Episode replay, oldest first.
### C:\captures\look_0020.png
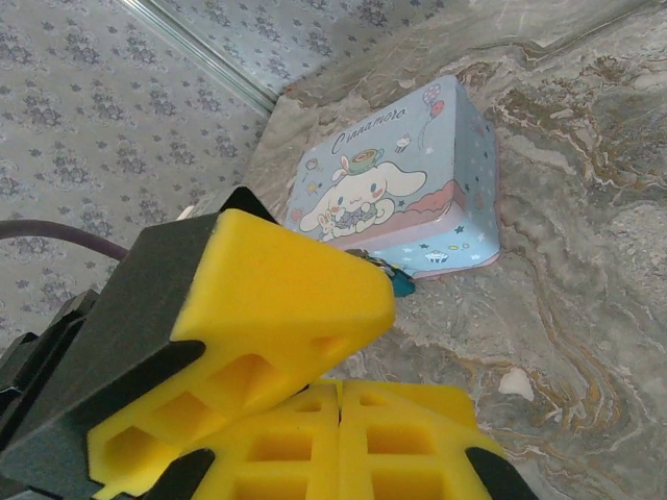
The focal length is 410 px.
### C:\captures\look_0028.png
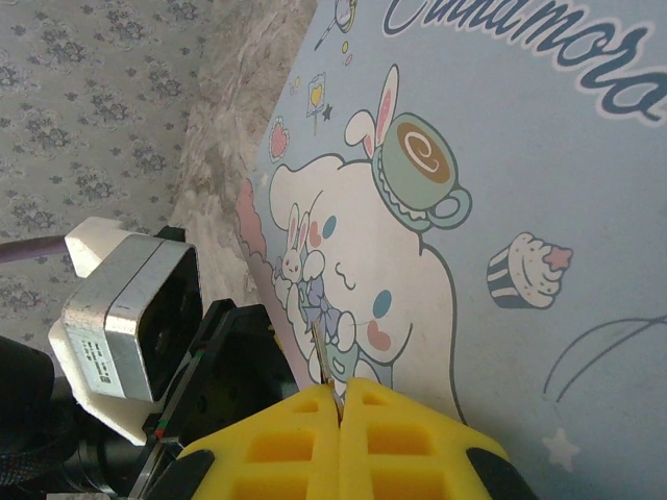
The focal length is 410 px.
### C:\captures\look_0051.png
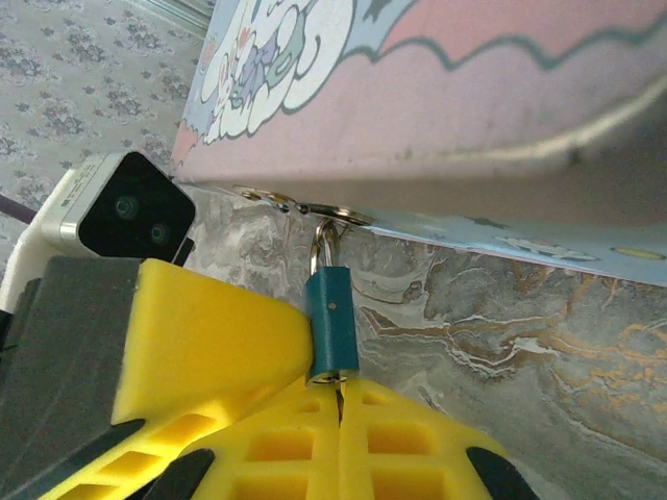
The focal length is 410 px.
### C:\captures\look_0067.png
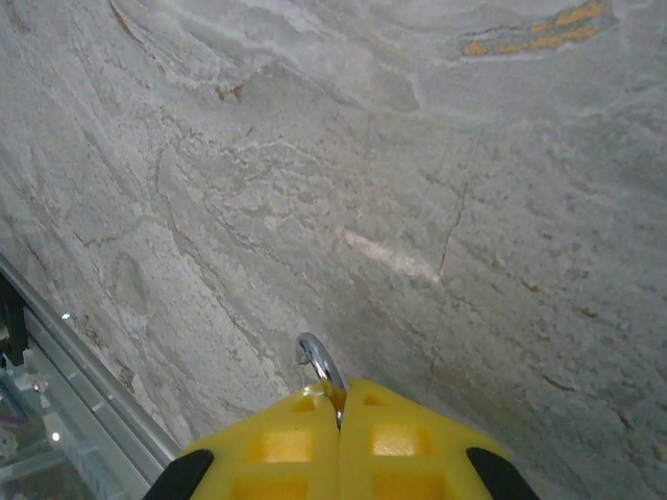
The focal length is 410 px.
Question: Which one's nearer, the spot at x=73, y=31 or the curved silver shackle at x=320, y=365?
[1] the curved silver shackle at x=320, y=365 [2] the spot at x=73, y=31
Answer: 1

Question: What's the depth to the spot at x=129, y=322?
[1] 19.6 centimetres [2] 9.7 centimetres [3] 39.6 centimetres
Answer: 1

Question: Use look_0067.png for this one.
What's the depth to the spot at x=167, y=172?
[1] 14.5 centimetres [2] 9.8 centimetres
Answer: 1

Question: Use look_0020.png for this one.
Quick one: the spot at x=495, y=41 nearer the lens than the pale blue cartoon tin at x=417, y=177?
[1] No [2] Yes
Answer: 1

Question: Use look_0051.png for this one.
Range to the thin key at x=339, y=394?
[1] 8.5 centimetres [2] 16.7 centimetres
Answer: 1

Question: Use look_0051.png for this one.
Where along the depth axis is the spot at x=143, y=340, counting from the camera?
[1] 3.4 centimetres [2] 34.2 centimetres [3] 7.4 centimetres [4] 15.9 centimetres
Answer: 3

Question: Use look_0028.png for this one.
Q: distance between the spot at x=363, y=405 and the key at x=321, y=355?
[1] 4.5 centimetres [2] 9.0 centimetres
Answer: 1

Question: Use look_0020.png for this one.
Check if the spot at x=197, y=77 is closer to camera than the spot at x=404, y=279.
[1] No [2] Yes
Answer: 1

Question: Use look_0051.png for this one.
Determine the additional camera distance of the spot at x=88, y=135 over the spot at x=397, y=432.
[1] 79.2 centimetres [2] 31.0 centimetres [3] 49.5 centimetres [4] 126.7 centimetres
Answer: 3

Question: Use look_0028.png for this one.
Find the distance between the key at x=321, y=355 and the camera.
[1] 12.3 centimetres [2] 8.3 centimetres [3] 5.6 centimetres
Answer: 1

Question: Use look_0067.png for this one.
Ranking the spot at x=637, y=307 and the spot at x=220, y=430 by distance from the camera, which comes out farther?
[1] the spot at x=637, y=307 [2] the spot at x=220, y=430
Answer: 2

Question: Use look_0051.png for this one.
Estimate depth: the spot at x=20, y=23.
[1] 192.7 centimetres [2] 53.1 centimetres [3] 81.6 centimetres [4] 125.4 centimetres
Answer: 2

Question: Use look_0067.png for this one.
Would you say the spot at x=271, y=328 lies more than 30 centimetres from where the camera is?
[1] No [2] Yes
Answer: 1

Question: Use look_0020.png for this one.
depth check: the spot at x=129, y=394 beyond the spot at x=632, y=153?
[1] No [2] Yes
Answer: 1

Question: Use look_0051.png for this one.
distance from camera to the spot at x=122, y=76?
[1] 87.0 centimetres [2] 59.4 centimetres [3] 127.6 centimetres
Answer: 2

